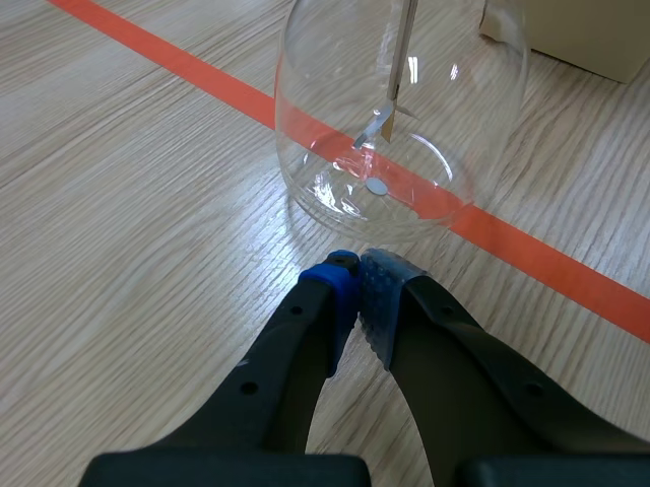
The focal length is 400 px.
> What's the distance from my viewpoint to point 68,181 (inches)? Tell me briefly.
Seen from the camera, point 68,181 lies at a depth of 7.7 in.
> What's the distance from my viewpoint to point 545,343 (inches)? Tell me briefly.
Seen from the camera, point 545,343 lies at a depth of 6.0 in.
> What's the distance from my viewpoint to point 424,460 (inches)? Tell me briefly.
Seen from the camera, point 424,460 lies at a depth of 5.2 in.
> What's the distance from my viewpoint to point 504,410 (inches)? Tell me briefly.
Seen from the camera, point 504,410 lies at a depth of 2.5 in.
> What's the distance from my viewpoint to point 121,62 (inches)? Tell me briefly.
Seen from the camera, point 121,62 lies at a depth of 9.7 in.
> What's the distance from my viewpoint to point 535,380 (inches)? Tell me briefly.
Seen from the camera, point 535,380 lies at a depth of 2.7 in.
